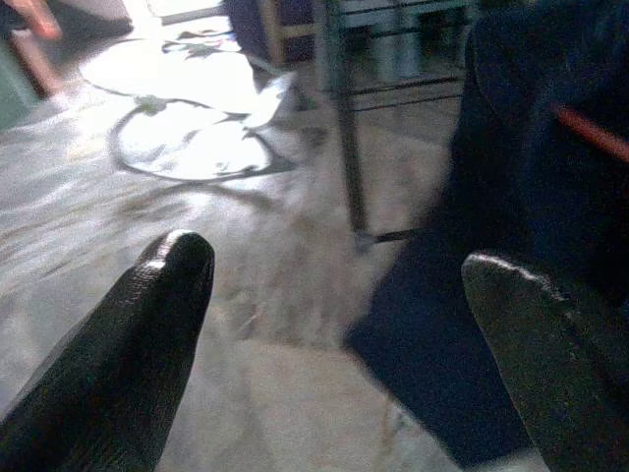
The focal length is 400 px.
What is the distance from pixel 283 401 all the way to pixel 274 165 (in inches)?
25.17

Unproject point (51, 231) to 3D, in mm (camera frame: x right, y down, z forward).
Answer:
(-752, -11, 1114)

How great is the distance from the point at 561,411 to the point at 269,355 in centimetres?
76.3

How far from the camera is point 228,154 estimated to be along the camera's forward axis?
1255mm

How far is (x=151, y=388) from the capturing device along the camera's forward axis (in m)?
0.066

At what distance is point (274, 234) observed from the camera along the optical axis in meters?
0.999

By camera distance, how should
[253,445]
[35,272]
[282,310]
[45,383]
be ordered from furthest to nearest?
[35,272], [282,310], [253,445], [45,383]

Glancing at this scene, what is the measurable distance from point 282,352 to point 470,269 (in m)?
0.735

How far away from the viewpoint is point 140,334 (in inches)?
2.49

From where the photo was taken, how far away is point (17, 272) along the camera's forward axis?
101.5 cm

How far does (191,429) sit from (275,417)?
153 mm

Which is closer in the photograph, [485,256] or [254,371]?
[485,256]

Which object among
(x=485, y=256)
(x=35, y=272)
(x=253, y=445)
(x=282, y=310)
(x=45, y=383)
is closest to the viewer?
(x=45, y=383)

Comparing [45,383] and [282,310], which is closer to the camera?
[45,383]

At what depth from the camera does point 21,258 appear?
1.052m

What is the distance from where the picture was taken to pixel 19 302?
947mm

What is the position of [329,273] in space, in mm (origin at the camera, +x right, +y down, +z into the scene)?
(24, 87, 902)

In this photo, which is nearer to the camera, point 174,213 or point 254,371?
point 254,371

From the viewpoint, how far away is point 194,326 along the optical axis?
85mm

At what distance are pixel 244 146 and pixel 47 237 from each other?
61.6cm

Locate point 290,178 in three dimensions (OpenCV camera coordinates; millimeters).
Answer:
(-83, -164, 1148)

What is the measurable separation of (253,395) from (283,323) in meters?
0.156

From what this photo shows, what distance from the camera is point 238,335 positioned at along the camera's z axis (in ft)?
2.708
